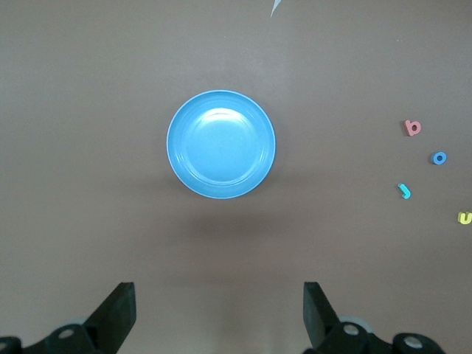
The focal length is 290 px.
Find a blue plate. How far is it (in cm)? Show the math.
Pixel: (220, 134)
Endpoints: (167, 144), (275, 144)
Apparent size = 275 - 167 = 108 px
True size ≈ 19.7 cm
Distance from the camera = focal length × true size / apparent size = 290 × 19.7 / 108 = 52.9 cm
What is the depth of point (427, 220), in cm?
58.4
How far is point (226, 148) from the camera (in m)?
0.538
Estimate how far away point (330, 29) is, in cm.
50.6
